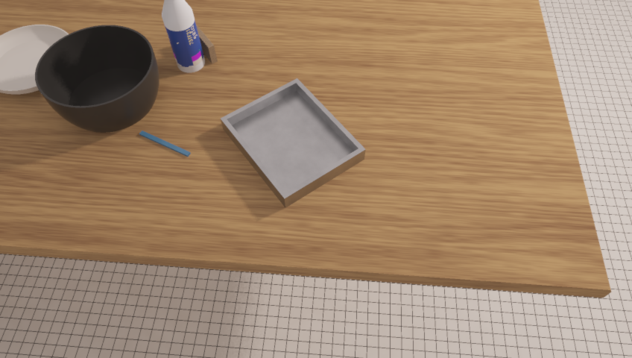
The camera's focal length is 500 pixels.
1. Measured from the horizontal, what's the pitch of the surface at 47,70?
approx. 87 degrees
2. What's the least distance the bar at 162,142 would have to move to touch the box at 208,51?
approx. 200 millimetres
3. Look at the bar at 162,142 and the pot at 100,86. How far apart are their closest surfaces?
approx. 21 millimetres
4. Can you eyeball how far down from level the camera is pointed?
approx. 57 degrees
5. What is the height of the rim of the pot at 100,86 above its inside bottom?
approx. 87 millimetres
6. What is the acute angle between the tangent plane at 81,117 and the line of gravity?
approx. 4 degrees
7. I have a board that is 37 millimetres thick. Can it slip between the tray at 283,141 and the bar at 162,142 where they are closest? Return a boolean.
true
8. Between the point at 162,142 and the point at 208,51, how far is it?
approx. 213 millimetres
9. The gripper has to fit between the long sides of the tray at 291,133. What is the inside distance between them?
approx. 148 millimetres
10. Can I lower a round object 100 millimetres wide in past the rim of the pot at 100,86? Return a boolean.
true
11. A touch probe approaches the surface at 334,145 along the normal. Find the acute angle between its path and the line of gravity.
approx. 0 degrees
